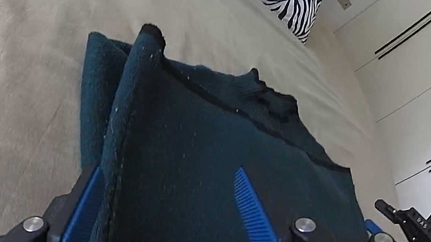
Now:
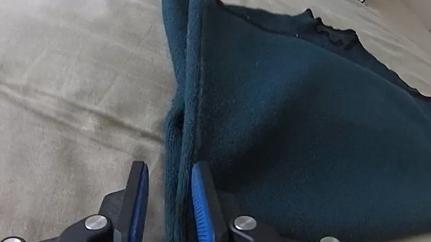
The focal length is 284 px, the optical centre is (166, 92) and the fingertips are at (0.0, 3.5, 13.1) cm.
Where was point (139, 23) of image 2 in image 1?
[45, 99]
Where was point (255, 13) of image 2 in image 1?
[198, 73]
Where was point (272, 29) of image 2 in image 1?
[210, 96]
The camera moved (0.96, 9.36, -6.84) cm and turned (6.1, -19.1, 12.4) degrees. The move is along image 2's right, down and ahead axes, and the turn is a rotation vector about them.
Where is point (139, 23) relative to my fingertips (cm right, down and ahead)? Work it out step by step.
Match in image 1: (45, 99)
Lens distortion: small
Corrected for the turn = (45, 99) rotated by (-6.1, 19.1, -12.4) degrees = (152, 142)
Parallax in y = 142 - 23 = 119 px
Pixels from centre = 142 - 92 = 50 px
Depth = (focal length * move down - pixels from centre * move ahead) / parallax = (284 * 9.36 - 50 * (-6.84)) / 119 = (2658.24 - (-342)) / 119 = 3000.24 / 119 = 25.2 cm
Right of the camera ~ -2.4 cm
Down from the camera ~ -6.3 cm
From the fingertips = (right, down, depth) - fingertips = (-2.4, -6.3, 25.2) - (0.0, 3.5, 13.1) = (-2.4, -9.8, 12.1) cm
Between the fingers? no
